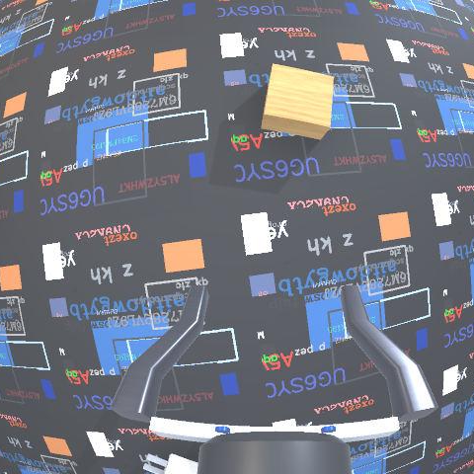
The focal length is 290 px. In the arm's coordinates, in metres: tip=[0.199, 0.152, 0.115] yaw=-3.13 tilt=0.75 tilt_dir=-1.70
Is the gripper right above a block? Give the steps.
Block: at (298, 102)
Going straight down, the gripper lands at: (264, 282)
Gap right in the picture ≈ 0.021 m
Gap up in the picture ≈ 0.124 m
Picture right, in the arm's axes = (cos(yaw), sin(yaw)) = (cos(-3.13), sin(-3.13)) = (-1.000, -0.012)
Picture up, in the arm's axes = (-sin(yaw), cos(yaw)) = (0.012, -1.000)
Move = gap right × picture right + gap up × picture up = 0.021 × (-1.000, -0.012) + 0.124 × (0.012, -1.000) = (-0.020, -0.124) m
New position = tip + move = (0.199, 0.152) + (-0.020, -0.124) = (0.179, 0.028) m
Length of the move = √((-0.020)² + (-0.124)²) = 0.126 m
Lined up (within 0.02 m)? 0.126 ≥ 0.02, so no
